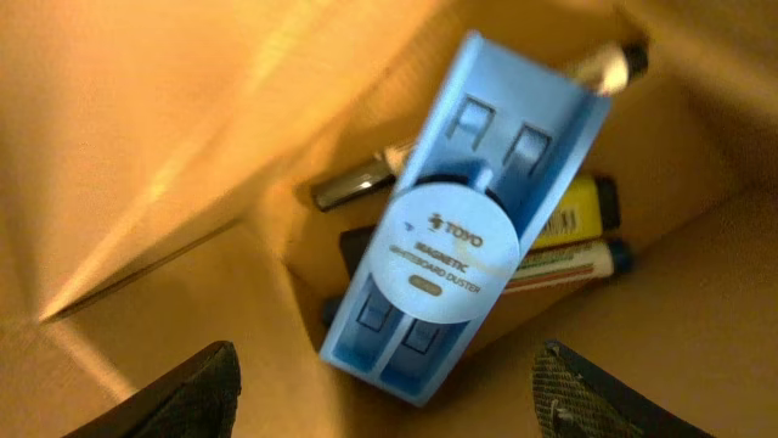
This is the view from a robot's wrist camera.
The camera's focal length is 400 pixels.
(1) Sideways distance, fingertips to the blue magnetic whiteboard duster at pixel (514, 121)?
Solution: 4.4 cm to the right
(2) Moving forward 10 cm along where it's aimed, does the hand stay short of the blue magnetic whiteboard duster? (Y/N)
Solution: N
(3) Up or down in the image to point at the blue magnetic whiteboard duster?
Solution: up
